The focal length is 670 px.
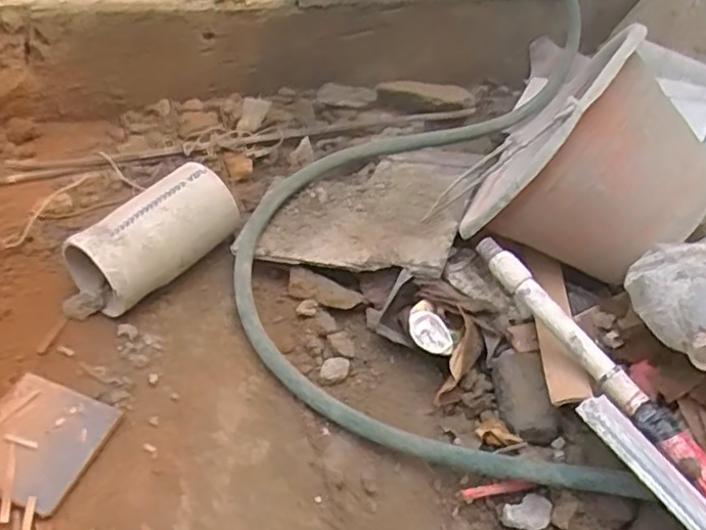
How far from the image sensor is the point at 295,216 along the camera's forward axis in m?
0.77

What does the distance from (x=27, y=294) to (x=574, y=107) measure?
58.1 cm

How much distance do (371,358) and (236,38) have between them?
18.96 inches

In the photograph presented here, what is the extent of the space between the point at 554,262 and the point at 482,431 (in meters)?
0.19

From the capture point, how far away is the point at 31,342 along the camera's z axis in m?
0.68

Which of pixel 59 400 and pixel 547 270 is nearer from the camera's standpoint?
pixel 59 400

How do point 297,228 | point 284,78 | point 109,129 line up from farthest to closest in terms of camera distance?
point 284,78, point 109,129, point 297,228

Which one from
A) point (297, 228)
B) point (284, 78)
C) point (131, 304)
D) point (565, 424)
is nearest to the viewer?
point (565, 424)

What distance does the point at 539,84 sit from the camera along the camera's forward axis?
951 mm

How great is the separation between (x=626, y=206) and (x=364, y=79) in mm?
523

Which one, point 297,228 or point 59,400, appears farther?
point 297,228

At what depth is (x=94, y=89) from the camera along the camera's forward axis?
2.803ft

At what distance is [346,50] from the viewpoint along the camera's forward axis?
37.89 inches

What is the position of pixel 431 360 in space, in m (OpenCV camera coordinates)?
(0.081, 0.099, 0.692)

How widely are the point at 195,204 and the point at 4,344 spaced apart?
0.24 m

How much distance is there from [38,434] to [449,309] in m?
0.40

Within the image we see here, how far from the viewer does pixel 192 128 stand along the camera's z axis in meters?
0.89

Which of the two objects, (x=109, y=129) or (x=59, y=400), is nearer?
(x=59, y=400)

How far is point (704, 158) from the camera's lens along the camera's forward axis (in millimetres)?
620

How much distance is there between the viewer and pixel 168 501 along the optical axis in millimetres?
578

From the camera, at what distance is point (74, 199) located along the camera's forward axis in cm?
79.2

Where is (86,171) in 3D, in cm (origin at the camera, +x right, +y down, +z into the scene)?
(-32.7, -11.5, 82.3)

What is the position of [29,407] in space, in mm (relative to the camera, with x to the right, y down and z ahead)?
(-295, 130, 611)
